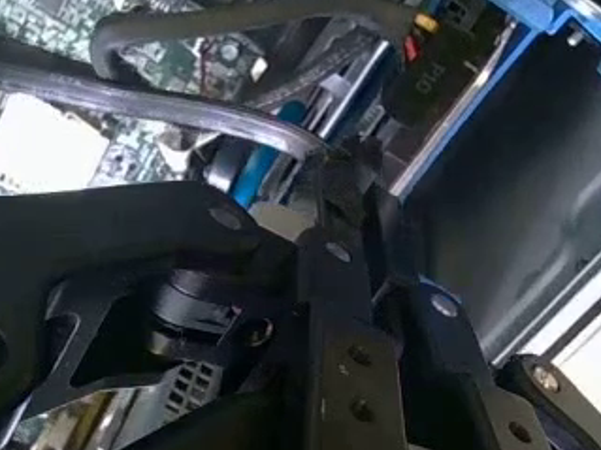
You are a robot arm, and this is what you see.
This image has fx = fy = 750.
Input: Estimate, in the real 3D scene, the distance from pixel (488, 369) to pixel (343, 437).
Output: 4 centimetres
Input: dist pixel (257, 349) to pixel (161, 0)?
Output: 22 centimetres
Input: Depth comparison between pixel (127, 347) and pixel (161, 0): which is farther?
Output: pixel (161, 0)
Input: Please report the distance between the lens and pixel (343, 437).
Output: 8 centimetres
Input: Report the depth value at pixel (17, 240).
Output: 9 centimetres
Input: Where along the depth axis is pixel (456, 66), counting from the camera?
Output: 16 centimetres
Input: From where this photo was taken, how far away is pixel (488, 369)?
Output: 11 centimetres
